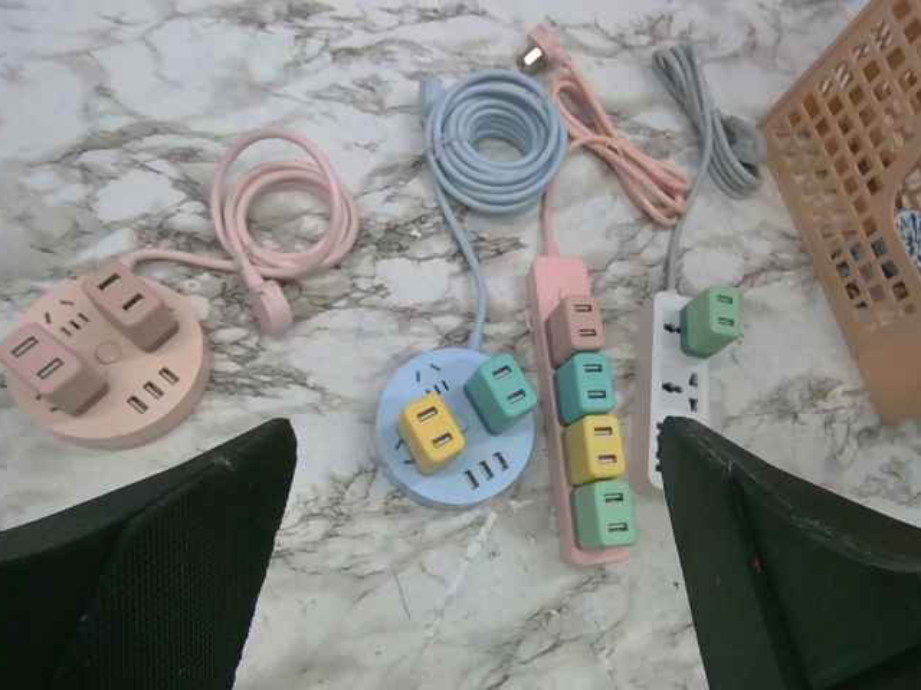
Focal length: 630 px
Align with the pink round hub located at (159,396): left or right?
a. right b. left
b
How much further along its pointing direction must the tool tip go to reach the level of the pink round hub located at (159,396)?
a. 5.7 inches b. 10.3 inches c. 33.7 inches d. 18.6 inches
a
